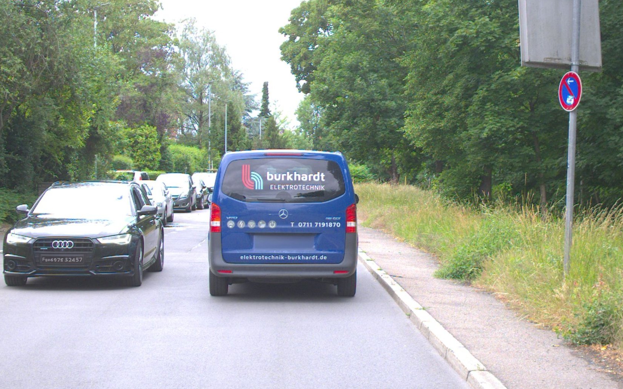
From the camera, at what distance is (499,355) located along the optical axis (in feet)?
35.2

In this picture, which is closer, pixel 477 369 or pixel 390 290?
pixel 477 369

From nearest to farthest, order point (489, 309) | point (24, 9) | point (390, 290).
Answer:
1. point (489, 309)
2. point (390, 290)
3. point (24, 9)

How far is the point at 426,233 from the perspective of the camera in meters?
28.3

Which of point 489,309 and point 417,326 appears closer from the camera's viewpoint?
point 417,326

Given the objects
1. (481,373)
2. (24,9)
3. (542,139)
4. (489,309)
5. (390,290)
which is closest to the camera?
(481,373)

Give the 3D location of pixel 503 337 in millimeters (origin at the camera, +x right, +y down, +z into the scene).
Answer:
(1779, 1317, 12083)

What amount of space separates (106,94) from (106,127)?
5.60m

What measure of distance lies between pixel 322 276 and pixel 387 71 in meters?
40.9

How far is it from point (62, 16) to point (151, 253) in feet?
57.0

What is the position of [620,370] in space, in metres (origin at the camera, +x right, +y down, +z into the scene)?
(2.36, 1.34, 9.94)

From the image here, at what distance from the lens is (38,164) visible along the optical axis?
122 ft

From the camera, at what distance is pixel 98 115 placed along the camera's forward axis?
1540 inches

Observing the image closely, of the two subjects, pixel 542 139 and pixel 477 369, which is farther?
pixel 542 139

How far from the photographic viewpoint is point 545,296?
14194 mm

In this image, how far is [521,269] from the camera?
53.4 feet

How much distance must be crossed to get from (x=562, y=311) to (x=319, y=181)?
3.57 meters

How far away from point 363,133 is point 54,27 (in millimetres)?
22505

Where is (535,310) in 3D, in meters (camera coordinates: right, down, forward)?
(2.47, 1.27, 14.33)

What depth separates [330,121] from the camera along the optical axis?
5574 centimetres

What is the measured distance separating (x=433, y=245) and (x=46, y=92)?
15464 millimetres

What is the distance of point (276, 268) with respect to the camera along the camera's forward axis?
1521cm

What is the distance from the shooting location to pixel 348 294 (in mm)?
15228
